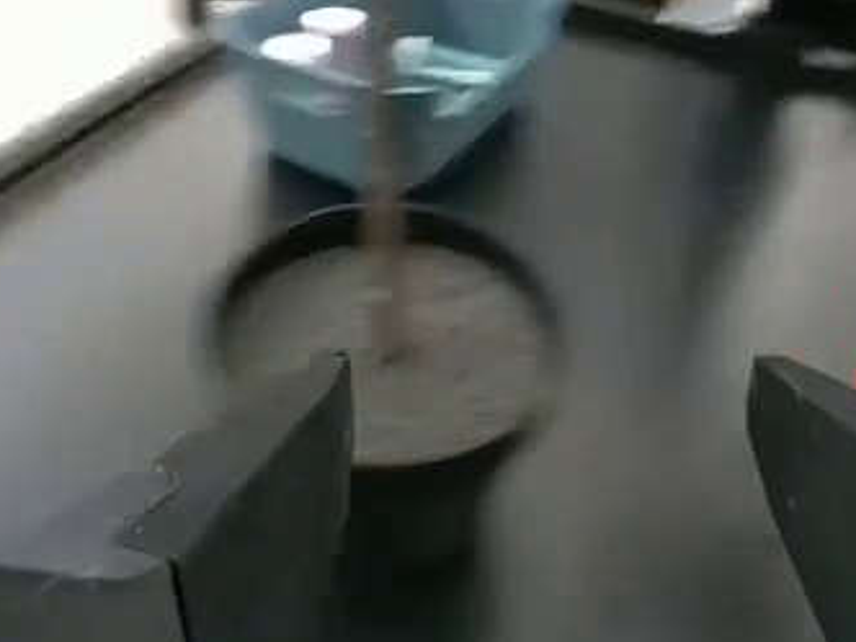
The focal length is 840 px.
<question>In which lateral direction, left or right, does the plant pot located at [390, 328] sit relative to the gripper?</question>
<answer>left</answer>
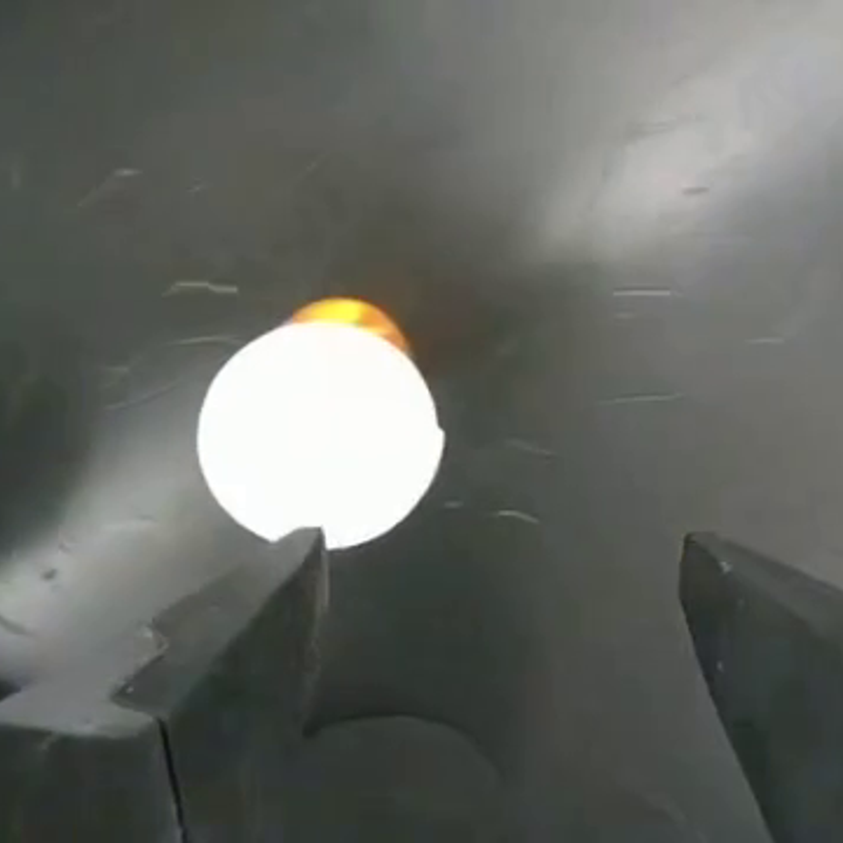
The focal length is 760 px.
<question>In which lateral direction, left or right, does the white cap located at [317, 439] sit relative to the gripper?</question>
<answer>left</answer>
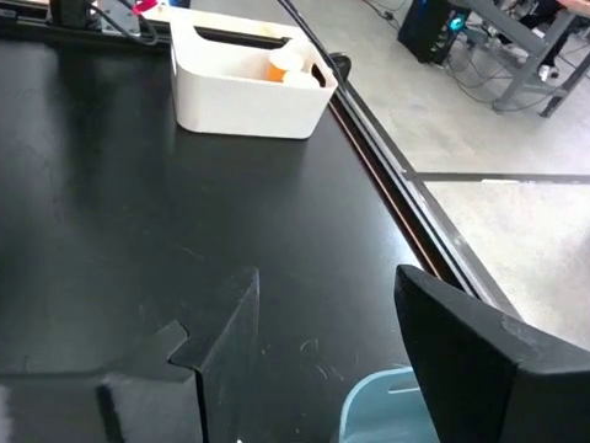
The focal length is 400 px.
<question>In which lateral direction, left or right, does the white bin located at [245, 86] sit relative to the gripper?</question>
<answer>left</answer>
